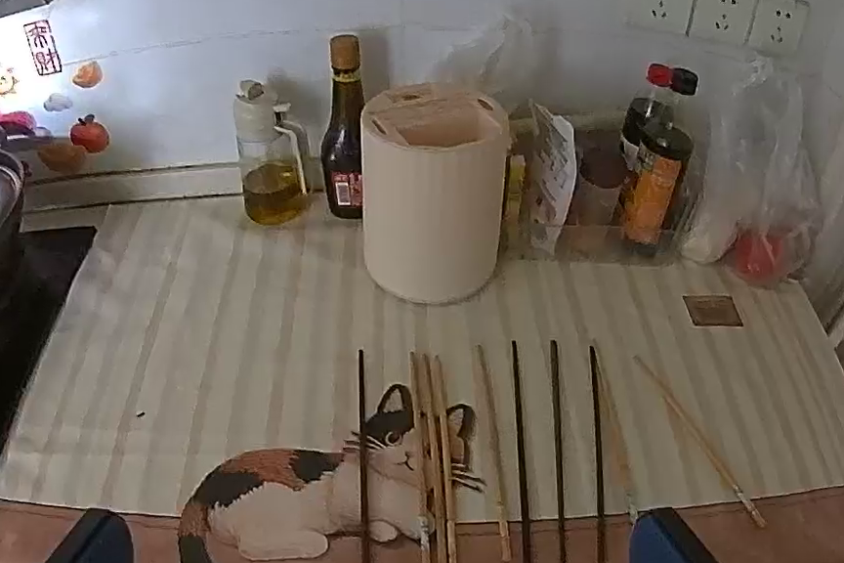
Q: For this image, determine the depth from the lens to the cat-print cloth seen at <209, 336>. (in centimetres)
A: That's 64.8 centimetres.
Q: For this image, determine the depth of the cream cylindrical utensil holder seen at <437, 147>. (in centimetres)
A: That's 52.0 centimetres.
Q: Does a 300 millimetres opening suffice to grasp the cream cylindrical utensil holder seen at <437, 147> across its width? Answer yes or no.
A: Yes.
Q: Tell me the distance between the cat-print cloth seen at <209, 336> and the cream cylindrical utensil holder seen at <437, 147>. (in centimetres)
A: The distance is about 32.1 centimetres.
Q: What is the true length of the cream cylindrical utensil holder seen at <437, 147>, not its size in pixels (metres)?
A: 0.235 metres, roughly.
